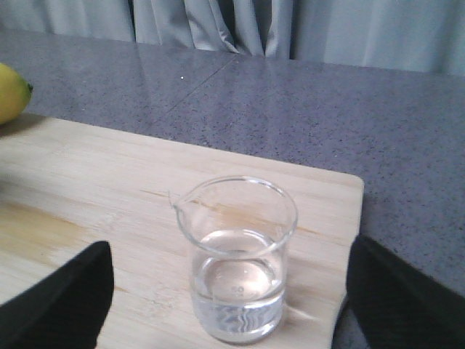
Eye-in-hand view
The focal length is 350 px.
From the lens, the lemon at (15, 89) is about 31.9 cm away.
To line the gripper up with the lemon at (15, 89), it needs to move 19.2 cm to the left.
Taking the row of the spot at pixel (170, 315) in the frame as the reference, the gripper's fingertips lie above it.
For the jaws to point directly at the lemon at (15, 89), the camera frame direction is up.
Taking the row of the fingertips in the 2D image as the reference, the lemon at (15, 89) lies above it.
